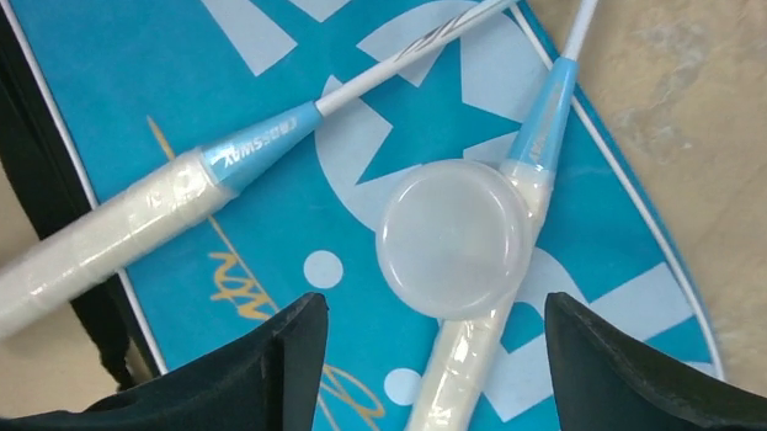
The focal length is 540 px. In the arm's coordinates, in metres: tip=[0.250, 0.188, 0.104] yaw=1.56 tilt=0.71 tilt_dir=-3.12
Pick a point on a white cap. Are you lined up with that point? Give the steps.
White cap: pixel (456, 235)
Spot straight below the gripper: (443, 254)
Offset right in the image ~ 0.005 m
Offset up in the image ~ 0.007 m
Image right, in the arm's axes = (cos(yaw), sin(yaw)) = (cos(1.56), sin(1.56)) = (0.011, 1.000)
Image up, in the arm's axes = (-sin(yaw), cos(yaw)) = (-1.000, 0.011)
Move = offset right * image right + offset up * image up = 0.005 * (0.011, 1.000) + 0.007 * (-1.000, 0.011) = (-0.007, 0.005) m
New position = tip + move = (0.250, 0.188) + (-0.007, 0.005) = (0.243, 0.193) m
Distance to move = sqrt((-0.007)**2 + 0.005**2) = 0.009 m
Lined up (within 0.02 m)? 0.009 < 0.02, so yes
